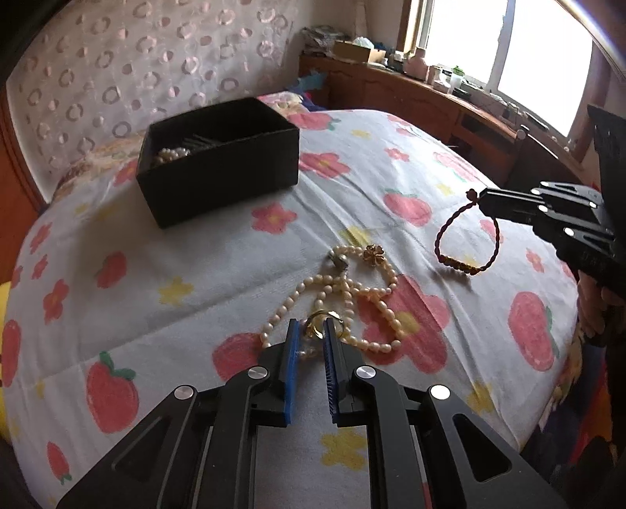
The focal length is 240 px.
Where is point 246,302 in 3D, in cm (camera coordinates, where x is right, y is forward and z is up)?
(-4.0, 14.2, -2.2)

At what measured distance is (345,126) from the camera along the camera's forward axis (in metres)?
0.315

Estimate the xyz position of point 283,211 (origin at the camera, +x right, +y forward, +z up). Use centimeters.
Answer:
(-2.3, 19.0, 4.4)

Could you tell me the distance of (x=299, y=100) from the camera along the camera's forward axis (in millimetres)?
1061

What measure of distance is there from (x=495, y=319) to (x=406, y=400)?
135mm

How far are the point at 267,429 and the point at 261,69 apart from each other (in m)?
2.232

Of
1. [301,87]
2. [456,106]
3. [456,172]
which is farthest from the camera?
[301,87]

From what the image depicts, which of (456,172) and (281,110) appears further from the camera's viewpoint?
(281,110)

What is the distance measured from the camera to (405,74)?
1.180 metres

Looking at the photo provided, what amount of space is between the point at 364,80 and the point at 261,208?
166.3cm

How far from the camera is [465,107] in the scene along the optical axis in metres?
0.846

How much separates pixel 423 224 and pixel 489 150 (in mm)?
1177

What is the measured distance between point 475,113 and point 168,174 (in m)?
1.347

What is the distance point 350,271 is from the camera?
0.526 feet

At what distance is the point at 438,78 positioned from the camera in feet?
3.266

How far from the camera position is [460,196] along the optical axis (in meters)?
0.234

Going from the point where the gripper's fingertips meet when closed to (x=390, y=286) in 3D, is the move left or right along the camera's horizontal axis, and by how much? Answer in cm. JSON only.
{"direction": "right", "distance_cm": 5.2}

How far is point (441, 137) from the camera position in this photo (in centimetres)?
106.2

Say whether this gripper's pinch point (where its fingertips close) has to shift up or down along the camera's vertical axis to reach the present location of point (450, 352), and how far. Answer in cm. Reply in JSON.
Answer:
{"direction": "down", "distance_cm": 2.0}

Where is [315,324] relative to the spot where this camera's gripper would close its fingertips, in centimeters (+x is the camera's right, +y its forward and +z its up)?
(0.2, 0.5, 0.2)

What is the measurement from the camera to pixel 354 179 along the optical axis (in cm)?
22.6

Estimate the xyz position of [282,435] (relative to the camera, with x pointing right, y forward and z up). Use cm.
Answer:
(-1.5, 9.9, -8.5)

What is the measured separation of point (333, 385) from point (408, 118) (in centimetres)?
154.7

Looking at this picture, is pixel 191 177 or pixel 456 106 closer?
pixel 191 177

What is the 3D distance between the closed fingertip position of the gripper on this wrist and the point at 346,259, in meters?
0.052

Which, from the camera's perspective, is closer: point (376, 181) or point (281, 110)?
point (376, 181)

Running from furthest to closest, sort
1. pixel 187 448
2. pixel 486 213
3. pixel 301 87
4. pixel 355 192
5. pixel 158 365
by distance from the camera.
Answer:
pixel 301 87 > pixel 355 192 > pixel 486 213 > pixel 158 365 > pixel 187 448
